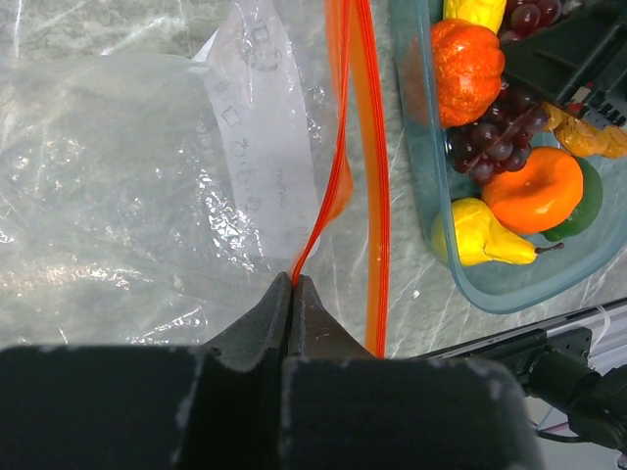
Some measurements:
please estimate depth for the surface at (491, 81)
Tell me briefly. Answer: Approximately 27.7 cm.
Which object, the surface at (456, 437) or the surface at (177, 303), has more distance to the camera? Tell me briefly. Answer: The surface at (177, 303).
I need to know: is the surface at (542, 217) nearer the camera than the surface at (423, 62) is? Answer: no
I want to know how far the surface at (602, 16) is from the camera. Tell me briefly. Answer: 24.8 cm, roughly.
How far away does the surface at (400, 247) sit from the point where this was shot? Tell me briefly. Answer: The depth is 37.4 cm.
